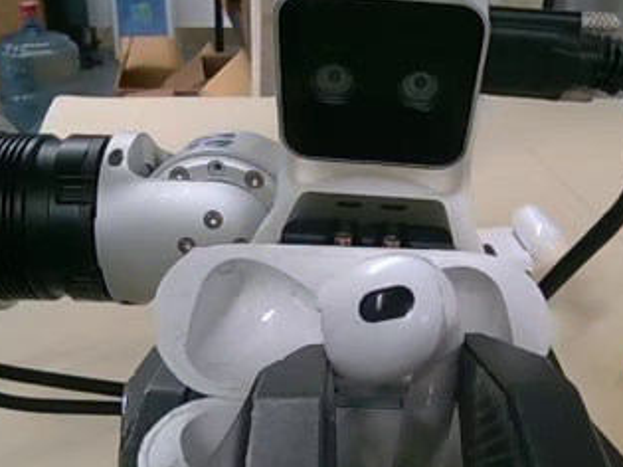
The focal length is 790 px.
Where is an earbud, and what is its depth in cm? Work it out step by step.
Position in the image: (390, 309)
Opposite edges: (324, 329), (456, 307)
Apparent size = sqrt((456 - 324)**2 + (329 - 307)**2) = 134 px
Actual size ~ 1.6 cm
Distance = focal length * actual size / apparent size = 790 * 1.6 / 134 = 9.4 cm
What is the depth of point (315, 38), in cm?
15.0
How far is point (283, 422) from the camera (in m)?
0.075
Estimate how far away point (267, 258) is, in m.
0.125
